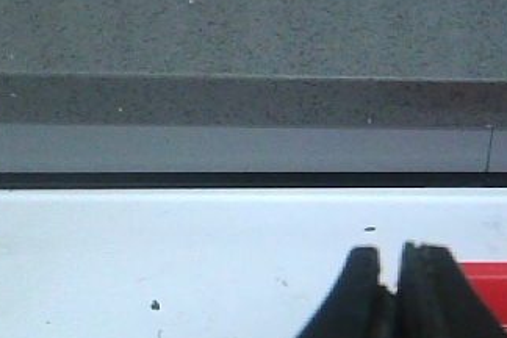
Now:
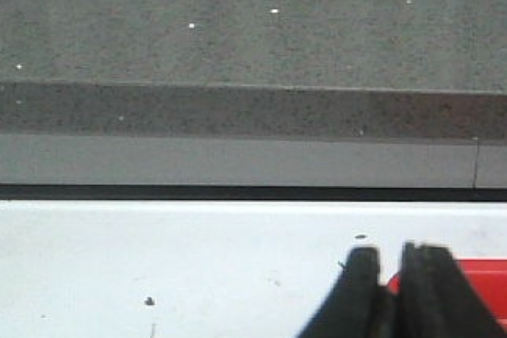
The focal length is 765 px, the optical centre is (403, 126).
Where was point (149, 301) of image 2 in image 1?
[155, 304]
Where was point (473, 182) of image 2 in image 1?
[486, 166]
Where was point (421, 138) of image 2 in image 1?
[432, 125]
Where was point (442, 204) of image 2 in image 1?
[453, 189]
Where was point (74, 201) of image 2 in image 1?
[77, 190]
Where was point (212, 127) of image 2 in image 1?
[214, 117]
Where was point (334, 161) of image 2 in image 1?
[341, 148]
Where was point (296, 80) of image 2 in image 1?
[300, 68]
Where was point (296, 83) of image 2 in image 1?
[300, 72]
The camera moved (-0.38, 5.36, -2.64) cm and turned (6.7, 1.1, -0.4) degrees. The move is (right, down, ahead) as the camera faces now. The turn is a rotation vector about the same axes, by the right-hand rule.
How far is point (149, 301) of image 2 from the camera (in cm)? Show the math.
In image 1: (155, 304)
Lens distortion: small
Corrected for the turn = (155, 304) rotated by (-6.7, -1.1, 0.4) degrees = (128, 401)
Shift in y = 401 - 301 = 100 px
Pixels from centre = 401 - 126 = 275 px
Depth = (focal length * move down - pixels from centre * move ahead) / shift = (765 * 5.36 - 275 * (-2.64)) / 100 = (4100.4 - (-726)) / 100 = 4826.4 / 100 = 48.3 cm
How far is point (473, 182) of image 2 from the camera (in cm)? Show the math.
In image 1: (486, 166)
Lens distortion: small
Corrected for the turn = (486, 166) rotated by (-6.7, -1.1, 0.4) degrees = (472, 257)
Shift in y = 257 - 182 = 75 px
Pixels from centre = 257 - 126 = 131 px
Depth = (focal length * move down - pixels from centre * move ahead) / shift = (765 * 5.36 - 131 * (-2.64)) / 75 = (4100.4 - (-345.84)) / 75 = 4446.24 / 75 = 59.3 cm
